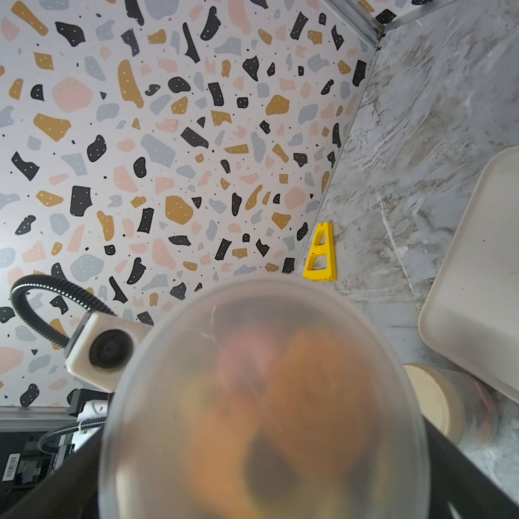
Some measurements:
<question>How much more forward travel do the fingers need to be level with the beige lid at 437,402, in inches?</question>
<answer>5.3 inches</answer>
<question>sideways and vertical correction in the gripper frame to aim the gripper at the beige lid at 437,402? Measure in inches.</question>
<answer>right 6.5 inches, down 6.2 inches</answer>
